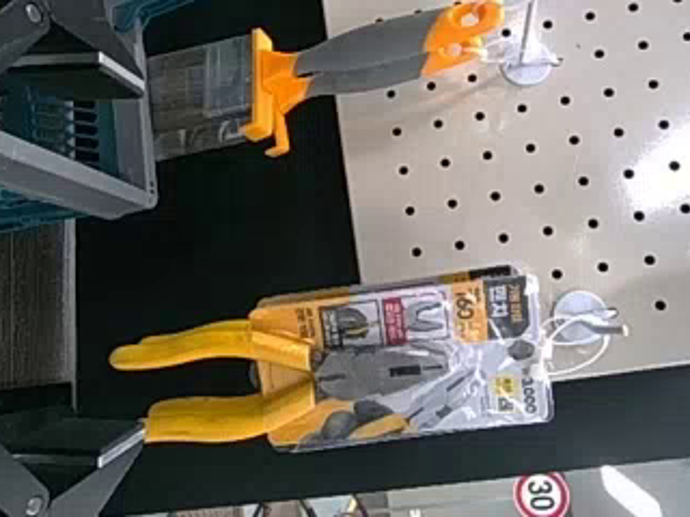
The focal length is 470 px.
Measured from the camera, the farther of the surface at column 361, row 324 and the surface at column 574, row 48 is the surface at column 574, row 48.
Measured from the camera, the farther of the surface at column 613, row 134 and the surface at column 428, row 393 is the surface at column 613, row 134.
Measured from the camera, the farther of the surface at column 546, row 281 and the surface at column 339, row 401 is the surface at column 546, row 281.
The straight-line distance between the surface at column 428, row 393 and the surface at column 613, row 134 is 22.0cm.
